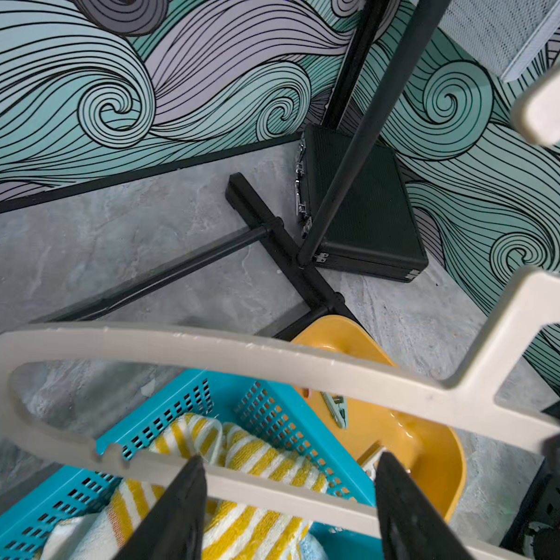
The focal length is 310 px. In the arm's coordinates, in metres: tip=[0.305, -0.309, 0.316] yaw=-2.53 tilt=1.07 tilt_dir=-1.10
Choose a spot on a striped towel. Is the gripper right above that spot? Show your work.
Striped towel: pixel (246, 531)
Going straight down, the gripper lands at: (246, 484)
Offset right in the image ≈ 0.012 m
Offset up in the image ≈ -0.023 m
Image right, in the arm's axes = (cos(yaw), sin(yaw)) = (cos(-2.53), sin(-2.53)) = (-0.819, -0.574)
Image up, in the arm's axes = (-sin(yaw), cos(yaw)) = (0.574, -0.819)
Move = offset right · image right + offset up · image up = 0.012 · (-0.819, -0.574) + (-0.023) · (0.574, -0.819) = (-0.023, 0.012) m
Goal = tip + move = (0.305, -0.309) + (-0.023, 0.012) = (0.282, -0.297) m
Distance to move = √((-0.023)² + 0.012²) = 0.026 m
Lined up (within 0.02 m)? 0.026 ≥ 0.02, so no
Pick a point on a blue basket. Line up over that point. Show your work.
Blue basket: pixel (261, 405)
Going straight down, the gripper lands at: (246, 484)
Offset right in the image ≈ 0.030 m
Offset up in the image ≈ 0.076 m
Image right, in the arm's axes = (cos(yaw), sin(yaw)) = (cos(-2.53), sin(-2.53)) = (-0.819, -0.574)
Image up, in the arm's axes = (-sin(yaw), cos(yaw)) = (0.574, -0.819)
Move = offset right · image right + offset up · image up = 0.030 · (-0.819, -0.574) + 0.076 · (0.574, -0.819) = (0.019, -0.079) m
Goal = tip + move = (0.305, -0.309) + (0.019, -0.079) = (0.324, -0.388) m
Distance to move = √(0.019² + (-0.079)²) = 0.081 m
Lined up already (within 0.02 m)? 0.081 ≥ 0.02, so no
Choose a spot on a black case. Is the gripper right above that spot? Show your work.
Black case: pixel (370, 243)
Going straight down, the gripper lands at: (246, 484)
Offset right in the image ≈ 0.196 m
Offset up in the image ≈ 0.325 m
Image right, in the arm's axes = (cos(yaw), sin(yaw)) = (cos(-2.53), sin(-2.53)) = (-0.819, -0.574)
Image up, in the arm's axes = (-sin(yaw), cos(yaw)) = (0.574, -0.819)
Move = offset right · image right + offset up · image up = 0.196 · (-0.819, -0.574) + 0.325 · (0.574, -0.819) = (0.026, -0.379) m
Goal = tip + move = (0.305, -0.309) + (0.026, -0.379) = (0.331, -0.688) m
Distance to move = √(0.026² + (-0.379)²) = 0.380 m
Lined up (within 0.02 m)? 0.380 ≥ 0.02, so no
